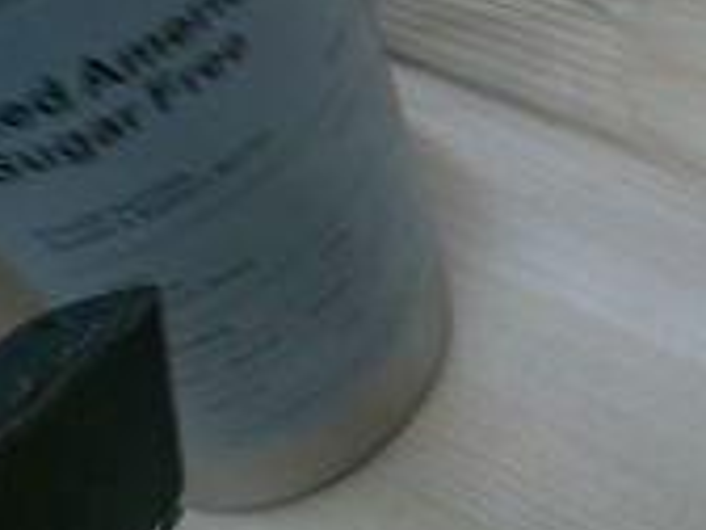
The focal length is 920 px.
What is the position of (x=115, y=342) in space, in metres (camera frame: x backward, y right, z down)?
(-0.080, -0.019, 0.006)

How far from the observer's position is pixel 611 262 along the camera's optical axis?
20.7 cm

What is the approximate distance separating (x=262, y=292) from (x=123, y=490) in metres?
0.067

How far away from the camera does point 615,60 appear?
0.241m

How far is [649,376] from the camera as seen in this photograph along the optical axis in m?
0.189

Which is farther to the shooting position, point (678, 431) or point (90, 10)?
point (678, 431)

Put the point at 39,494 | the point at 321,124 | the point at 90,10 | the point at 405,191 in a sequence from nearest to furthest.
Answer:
the point at 39,494, the point at 90,10, the point at 321,124, the point at 405,191

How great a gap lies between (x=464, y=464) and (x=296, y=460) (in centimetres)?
3.5

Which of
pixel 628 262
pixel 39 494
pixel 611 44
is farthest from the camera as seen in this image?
pixel 611 44

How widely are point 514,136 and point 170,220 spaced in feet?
0.414

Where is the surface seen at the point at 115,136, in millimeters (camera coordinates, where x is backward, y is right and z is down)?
(-118, -28, -16)

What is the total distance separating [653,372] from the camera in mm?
190

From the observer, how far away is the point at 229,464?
6.95 inches

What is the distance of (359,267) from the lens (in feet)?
0.520

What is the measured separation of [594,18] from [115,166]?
17.2cm

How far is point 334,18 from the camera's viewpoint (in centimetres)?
13.2

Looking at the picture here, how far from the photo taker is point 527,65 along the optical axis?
0.810ft

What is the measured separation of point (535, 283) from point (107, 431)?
0.474 feet

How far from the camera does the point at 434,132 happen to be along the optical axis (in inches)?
9.48

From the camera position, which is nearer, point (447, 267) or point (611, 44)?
point (447, 267)

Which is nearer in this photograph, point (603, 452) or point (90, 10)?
point (90, 10)

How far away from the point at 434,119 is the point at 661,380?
95mm

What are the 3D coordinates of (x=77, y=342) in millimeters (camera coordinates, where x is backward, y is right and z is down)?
(-77, -21, 6)
